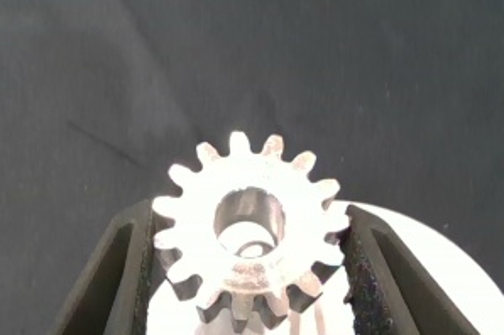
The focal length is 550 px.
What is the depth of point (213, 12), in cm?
19.9
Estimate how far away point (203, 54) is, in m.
0.196
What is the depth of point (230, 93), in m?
0.195
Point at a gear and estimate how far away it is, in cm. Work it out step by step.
Position in the image: (241, 269)
Endpoints: (200, 170), (310, 303)
Span in the image = √((310 - 200)² + (303 - 170)²) = 173 px
Actual span ≈ 3.5 cm
Depth = focal length · actual span / span in the image = 550 · 3.5 / 173 = 11.1 cm
